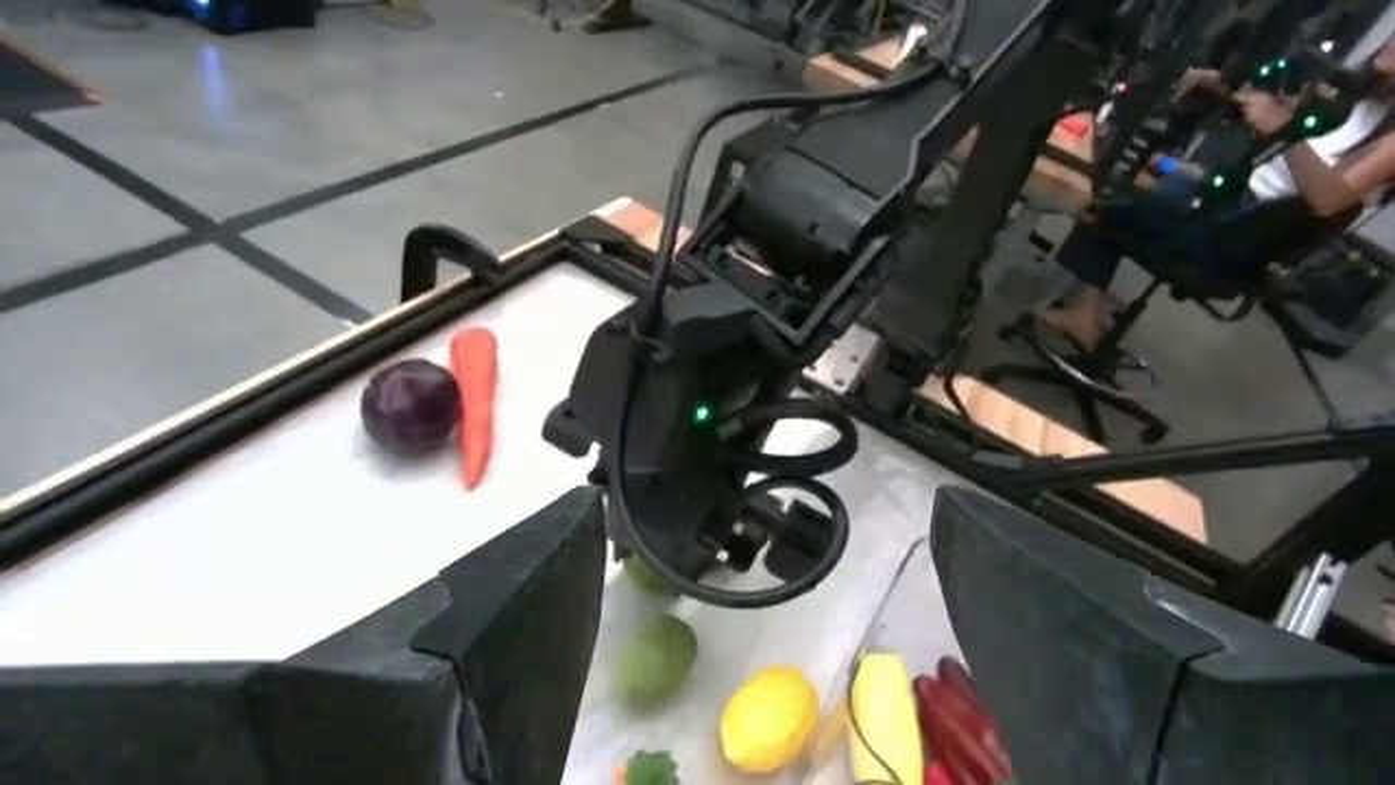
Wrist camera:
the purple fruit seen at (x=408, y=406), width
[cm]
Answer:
Roughly 6 cm.
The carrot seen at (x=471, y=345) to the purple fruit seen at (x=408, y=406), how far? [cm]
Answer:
Roughly 10 cm.
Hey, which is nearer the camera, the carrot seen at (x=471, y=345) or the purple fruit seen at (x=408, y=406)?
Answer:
The purple fruit.
